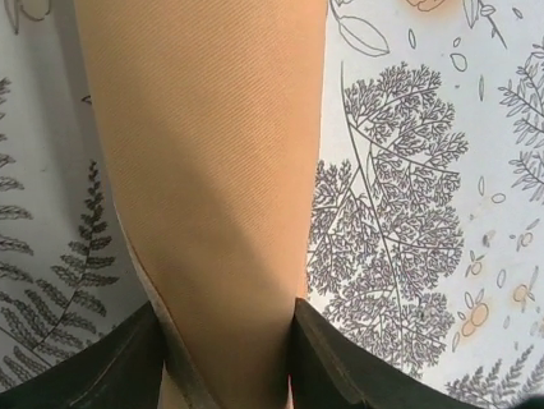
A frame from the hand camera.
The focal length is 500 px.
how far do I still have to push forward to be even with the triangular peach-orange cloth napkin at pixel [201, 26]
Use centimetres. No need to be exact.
2 centimetres.
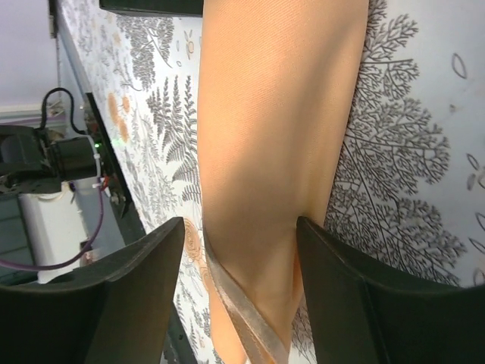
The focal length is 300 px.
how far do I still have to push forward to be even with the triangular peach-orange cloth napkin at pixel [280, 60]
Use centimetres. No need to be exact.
2 centimetres.
